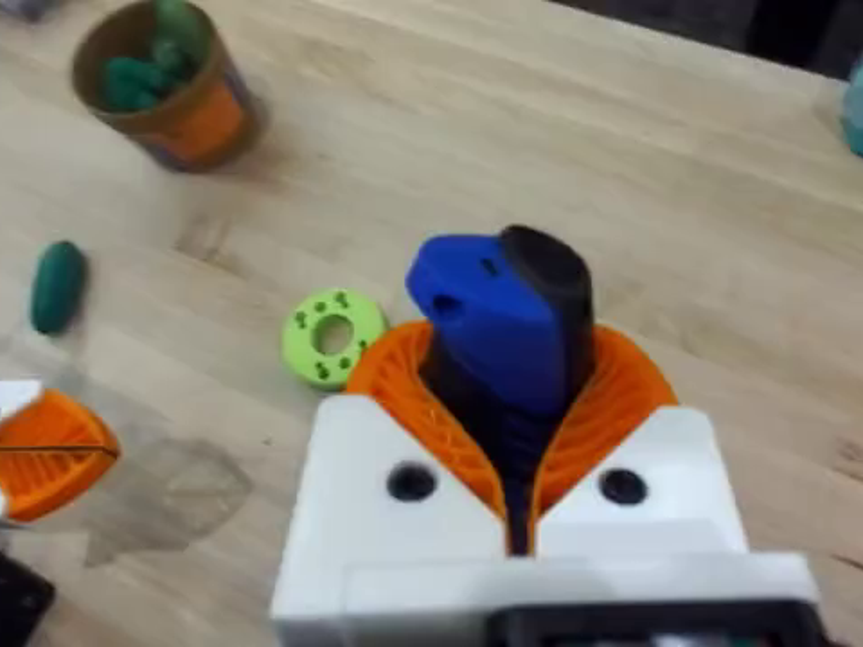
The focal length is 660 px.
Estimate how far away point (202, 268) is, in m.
0.62
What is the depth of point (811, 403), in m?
0.52
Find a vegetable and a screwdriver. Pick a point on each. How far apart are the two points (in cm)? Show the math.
Vegetable: pixel (58, 284), depth ≈ 59.7 cm
Screwdriver: pixel (491, 315), depth ≈ 14.1 cm
Difference in the image plane ≈ 40.0 cm
Depth difference = 59.7 − 14.1 = 45.6 cm
Distance = √(difference in the image plane² + depth difference²) = √(40.0² + 45.6²) = 60.7 cm
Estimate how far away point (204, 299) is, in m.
0.60
